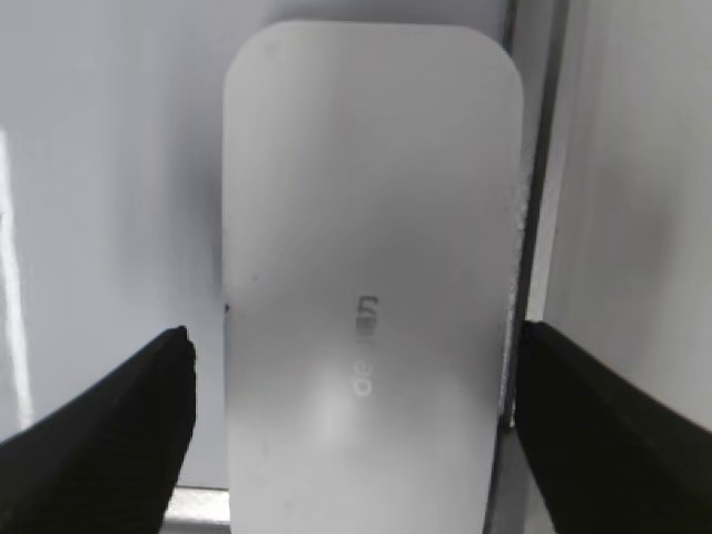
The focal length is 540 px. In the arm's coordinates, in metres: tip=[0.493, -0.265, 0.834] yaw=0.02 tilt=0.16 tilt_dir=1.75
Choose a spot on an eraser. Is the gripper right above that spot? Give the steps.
Eraser: at (372, 288)
Spot straight below the gripper: (353, 361)
Offset right in the image ≈ 0.003 m
Offset up in the image ≈ 0.017 m
Image right, in the arm's axes = (cos(yaw), sin(yaw)) = (cos(0.02), sin(0.02)) = (1.000, 0.020)
Image up, in the arm's axes = (-sin(yaw), cos(yaw)) = (-0.020, 1.000)
Move = offset right × image right + offset up × image up = 0.003 × (1.000, 0.020) + 0.017 × (-0.020, 1.000) = (0.003, 0.017) m
New position = tip + move = (0.493, -0.265) + (0.003, 0.017) = (0.496, -0.248) m
Distance to move = √(0.003² + 0.017²) = 0.017 m
Lined up (within 0.02 m)? 0.017 < 0.02, so yes
